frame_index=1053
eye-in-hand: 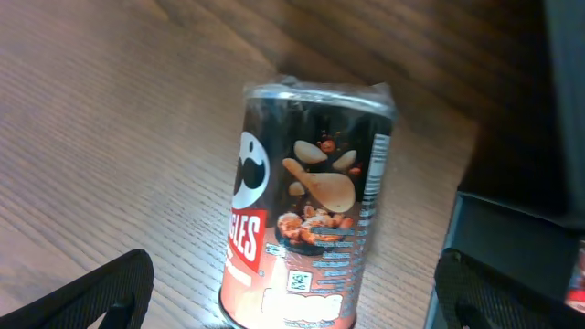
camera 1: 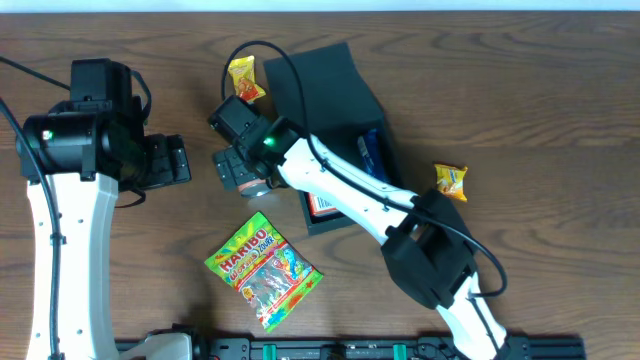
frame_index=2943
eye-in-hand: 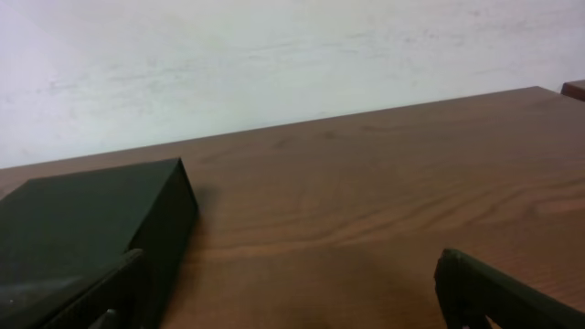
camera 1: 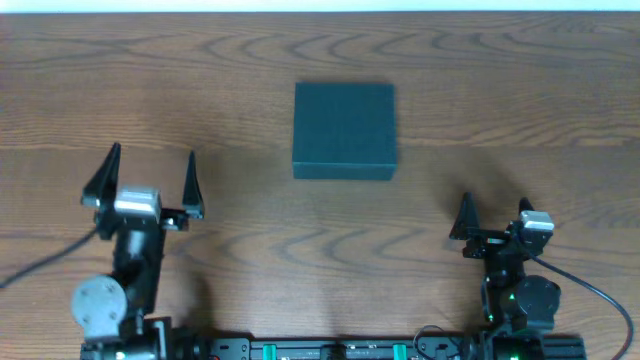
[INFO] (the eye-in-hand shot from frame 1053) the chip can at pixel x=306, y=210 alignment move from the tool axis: Right: 1 centimeter, up: 1 centimeter
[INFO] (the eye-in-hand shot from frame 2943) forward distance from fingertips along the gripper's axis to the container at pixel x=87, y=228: 15 centimeters
